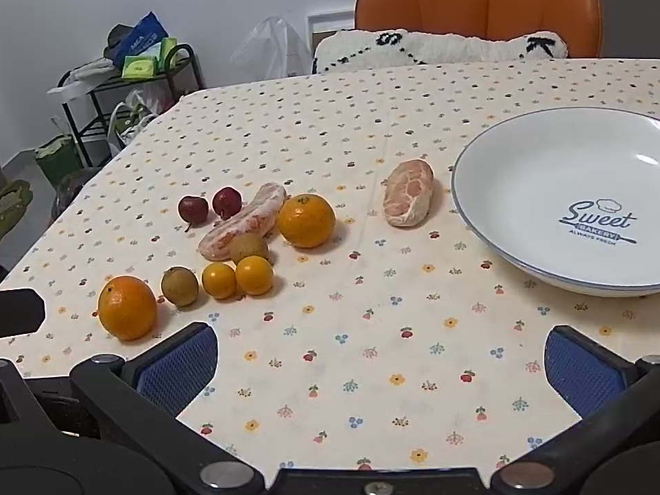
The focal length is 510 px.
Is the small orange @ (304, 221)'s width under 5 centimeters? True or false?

True.

